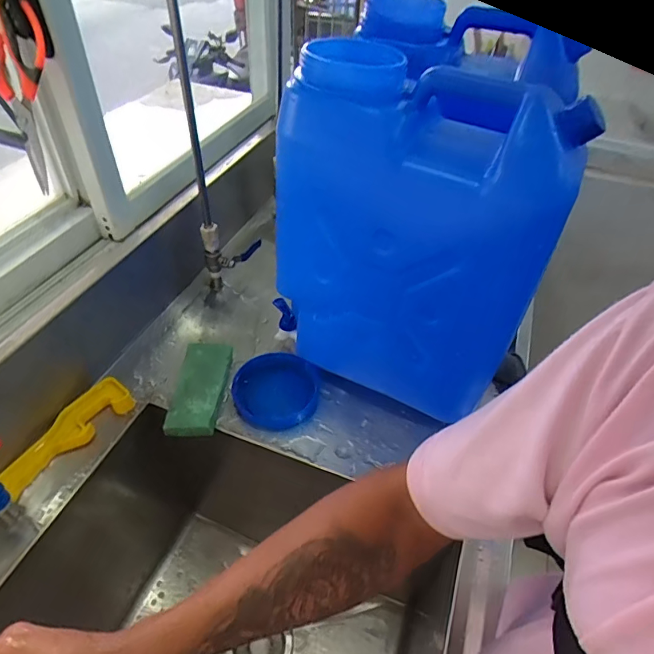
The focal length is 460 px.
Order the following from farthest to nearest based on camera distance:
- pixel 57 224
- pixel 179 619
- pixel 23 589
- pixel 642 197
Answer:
pixel 642 197 → pixel 23 589 → pixel 57 224 → pixel 179 619

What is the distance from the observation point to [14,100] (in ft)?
1.699

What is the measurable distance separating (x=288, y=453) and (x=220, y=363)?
0.169m

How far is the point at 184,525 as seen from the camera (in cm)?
91.5

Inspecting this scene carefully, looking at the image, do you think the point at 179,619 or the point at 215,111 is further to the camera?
the point at 215,111

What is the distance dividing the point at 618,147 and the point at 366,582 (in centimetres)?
98.3

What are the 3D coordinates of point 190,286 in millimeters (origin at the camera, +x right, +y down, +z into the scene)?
(-238, -71, 798)

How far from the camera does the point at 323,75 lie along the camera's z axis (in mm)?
462

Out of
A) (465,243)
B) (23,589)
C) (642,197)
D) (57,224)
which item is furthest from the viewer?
(642,197)

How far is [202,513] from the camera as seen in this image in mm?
895

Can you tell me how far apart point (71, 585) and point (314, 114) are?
0.924 metres

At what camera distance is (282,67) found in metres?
0.777

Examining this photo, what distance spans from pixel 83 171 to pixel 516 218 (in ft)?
1.874

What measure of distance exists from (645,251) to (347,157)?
82.2cm

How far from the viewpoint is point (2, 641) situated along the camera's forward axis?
291 mm

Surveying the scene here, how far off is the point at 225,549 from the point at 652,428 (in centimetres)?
87.2

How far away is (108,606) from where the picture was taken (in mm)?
878

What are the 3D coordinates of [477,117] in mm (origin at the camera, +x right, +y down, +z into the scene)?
(164, -229, 502)

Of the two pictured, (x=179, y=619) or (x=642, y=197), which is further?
(x=642, y=197)

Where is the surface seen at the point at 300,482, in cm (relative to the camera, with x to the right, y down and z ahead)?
(-3.8, 22.4, 65.9)

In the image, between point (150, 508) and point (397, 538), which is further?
point (150, 508)

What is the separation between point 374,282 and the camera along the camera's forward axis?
1.734 feet

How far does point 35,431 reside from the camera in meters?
0.600
